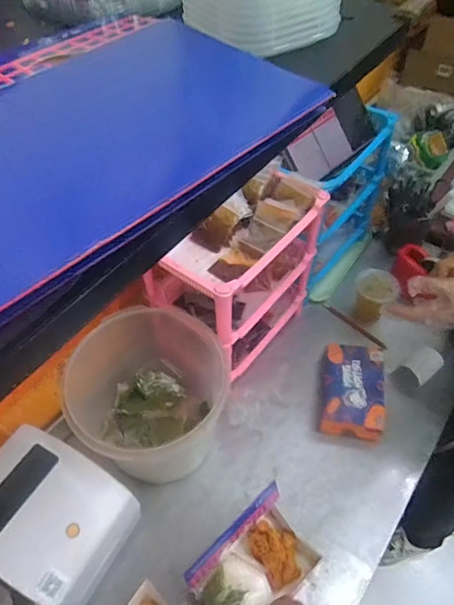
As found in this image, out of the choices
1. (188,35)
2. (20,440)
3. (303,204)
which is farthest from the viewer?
(303,204)

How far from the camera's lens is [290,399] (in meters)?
0.887

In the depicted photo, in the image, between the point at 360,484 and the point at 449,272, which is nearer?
the point at 449,272

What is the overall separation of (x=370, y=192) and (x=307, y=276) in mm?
278

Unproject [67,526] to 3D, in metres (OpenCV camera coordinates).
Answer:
(-0.222, 0.311, 0.599)

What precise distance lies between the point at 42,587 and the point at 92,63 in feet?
2.064

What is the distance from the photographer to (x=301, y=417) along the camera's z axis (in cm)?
86.7

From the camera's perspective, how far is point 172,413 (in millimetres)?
837

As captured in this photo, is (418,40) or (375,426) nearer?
(375,426)

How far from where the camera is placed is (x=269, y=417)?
2.814ft

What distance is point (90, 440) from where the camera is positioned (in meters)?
0.612

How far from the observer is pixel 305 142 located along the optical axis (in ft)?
2.722

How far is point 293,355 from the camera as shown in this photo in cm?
94.6

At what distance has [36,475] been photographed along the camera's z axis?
0.624 m

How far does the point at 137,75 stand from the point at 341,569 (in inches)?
29.82

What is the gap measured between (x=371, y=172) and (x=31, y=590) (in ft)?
3.303

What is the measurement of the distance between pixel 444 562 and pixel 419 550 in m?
0.102

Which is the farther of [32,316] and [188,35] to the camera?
[188,35]

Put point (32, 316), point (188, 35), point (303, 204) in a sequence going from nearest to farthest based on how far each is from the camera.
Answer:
point (32, 316), point (188, 35), point (303, 204)

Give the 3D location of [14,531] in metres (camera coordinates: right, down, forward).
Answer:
(-0.288, 0.310, 0.584)

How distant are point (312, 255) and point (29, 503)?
0.633 m

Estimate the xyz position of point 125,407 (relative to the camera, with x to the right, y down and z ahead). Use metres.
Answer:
(-0.198, 0.205, 0.840)

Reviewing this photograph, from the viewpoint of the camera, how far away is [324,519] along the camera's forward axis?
2.432 feet
